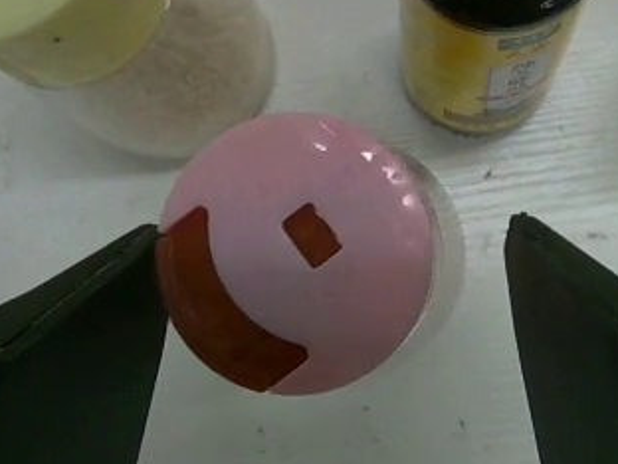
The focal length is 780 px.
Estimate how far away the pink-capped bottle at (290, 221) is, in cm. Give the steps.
Actual size ≈ 4.6 cm
Endpoints: (242, 123), (367, 374)
Apparent size = √((367 − 242)² + (374 − 123)²) = 280 px
Distance from the camera = focal length × actual size ÷ apparent size = 780 × 4.6 ÷ 280 = 12.8 cm
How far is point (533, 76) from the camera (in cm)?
17.2
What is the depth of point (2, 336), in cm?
9.1
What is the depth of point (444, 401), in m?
0.223
